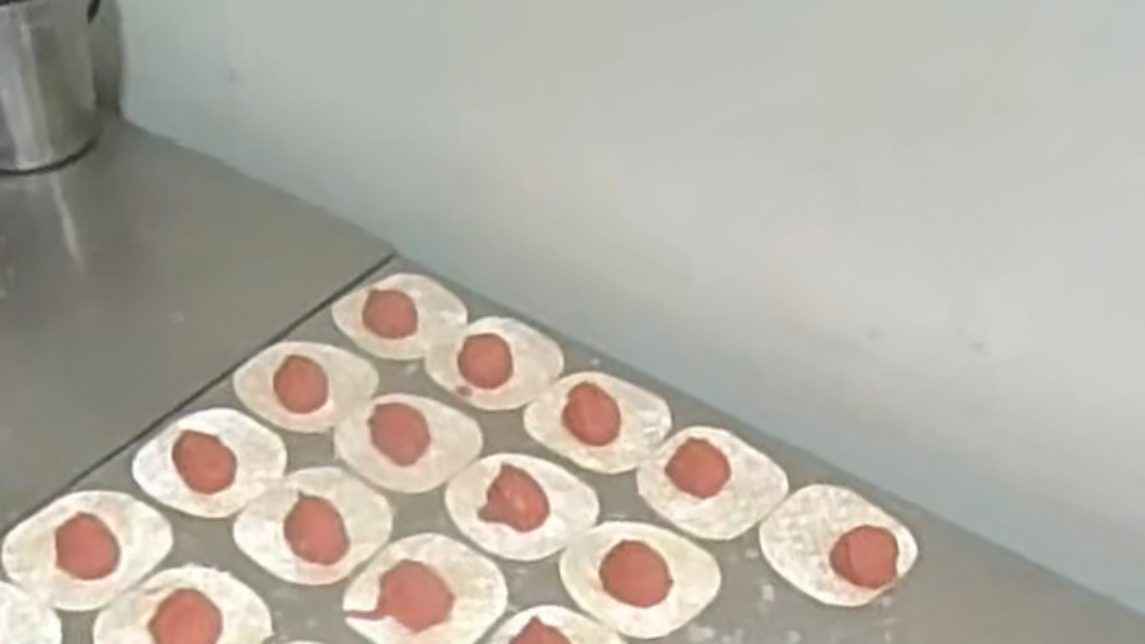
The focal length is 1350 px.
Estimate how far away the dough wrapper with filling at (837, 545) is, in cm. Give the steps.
Opposite edges: (774, 507), (893, 586)
Actual span ≈ 8.1 cm
Span in the image = √((893 − 774)² + (586 − 507)²) = 143 px
Distance = focal length × actual span / span in the image = 1350 × 8.1 / 143 = 76.5 cm
